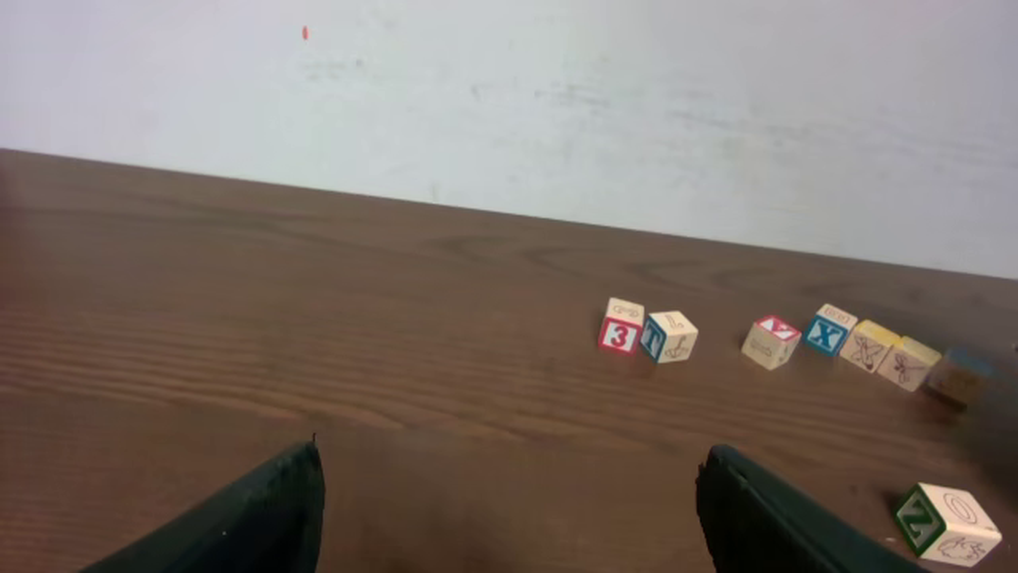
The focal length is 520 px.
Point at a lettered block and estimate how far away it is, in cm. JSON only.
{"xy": [670, 331], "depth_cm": 39.4}
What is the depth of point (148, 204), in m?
0.51
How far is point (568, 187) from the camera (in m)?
0.60
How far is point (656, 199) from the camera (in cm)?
60.6
